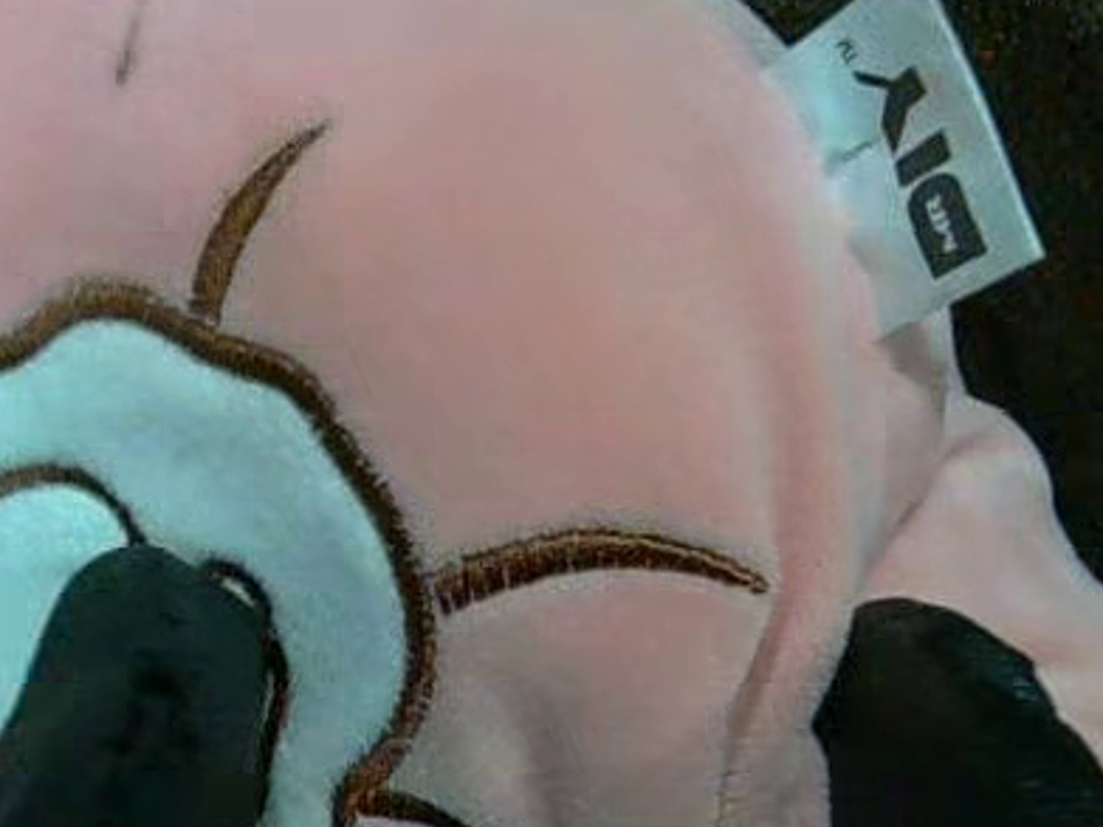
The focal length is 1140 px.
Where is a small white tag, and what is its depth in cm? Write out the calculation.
Pixel: (881, 83)
Endpoints: (843, 11), (968, 295)
Size in the image = sqrt((968 - 843)^2 + (295 - 11)^2) = 310 px
Real size: about 2.6 cm
Depth = focal length * real size / size in the image = 1140 * 2.6 / 310 = 9.6 cm
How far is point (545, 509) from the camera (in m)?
0.090
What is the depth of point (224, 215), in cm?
9.6
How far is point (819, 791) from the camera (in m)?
0.093
